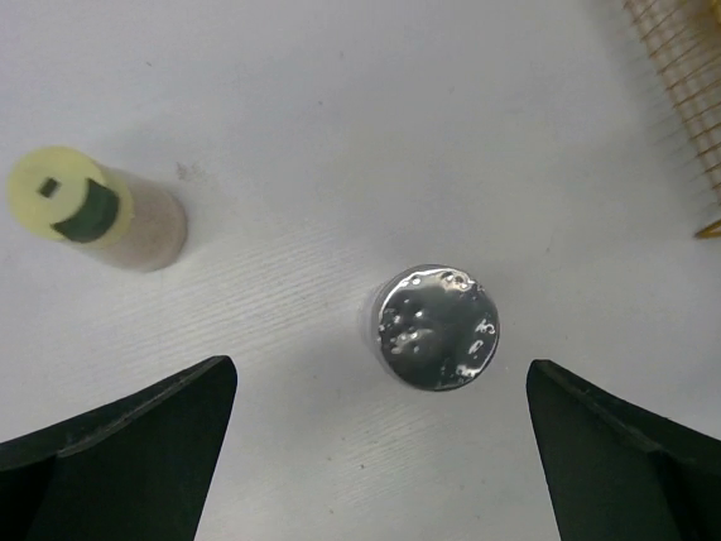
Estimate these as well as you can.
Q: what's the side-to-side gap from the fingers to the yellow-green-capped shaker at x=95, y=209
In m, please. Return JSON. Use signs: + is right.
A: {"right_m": -0.144}
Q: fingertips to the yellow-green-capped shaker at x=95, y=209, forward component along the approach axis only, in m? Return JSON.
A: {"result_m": 0.109}
